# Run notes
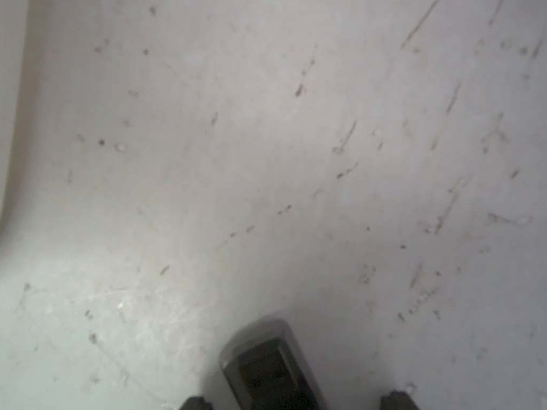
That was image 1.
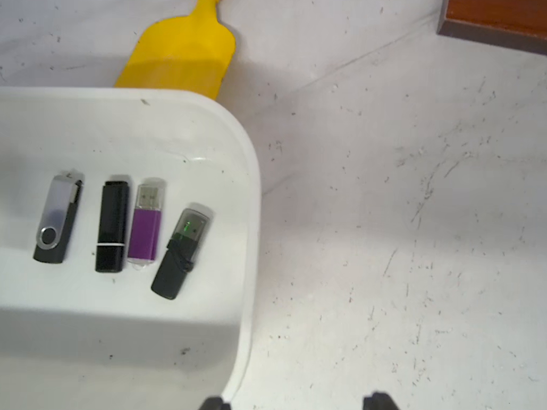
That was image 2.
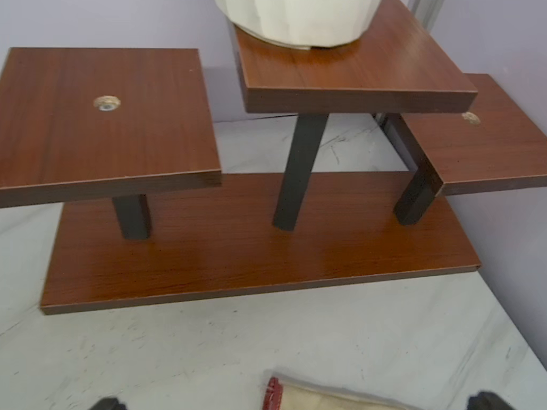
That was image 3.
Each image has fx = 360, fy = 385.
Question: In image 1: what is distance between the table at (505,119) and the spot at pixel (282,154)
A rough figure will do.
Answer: 0.05 m

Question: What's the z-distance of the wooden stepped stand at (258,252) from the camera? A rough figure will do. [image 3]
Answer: 0.39 m

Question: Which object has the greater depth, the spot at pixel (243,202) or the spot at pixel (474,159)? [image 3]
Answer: the spot at pixel (243,202)

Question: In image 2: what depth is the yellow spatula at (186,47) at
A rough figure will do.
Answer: 0.26 m

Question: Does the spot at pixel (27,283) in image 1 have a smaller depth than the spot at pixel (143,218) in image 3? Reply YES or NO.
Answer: YES

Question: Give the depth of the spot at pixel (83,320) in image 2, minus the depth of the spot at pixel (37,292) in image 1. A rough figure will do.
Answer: 0.15 m

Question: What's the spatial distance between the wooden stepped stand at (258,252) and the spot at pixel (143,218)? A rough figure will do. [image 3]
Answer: 0.12 m

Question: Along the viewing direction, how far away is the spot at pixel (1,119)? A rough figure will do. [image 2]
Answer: 0.25 m

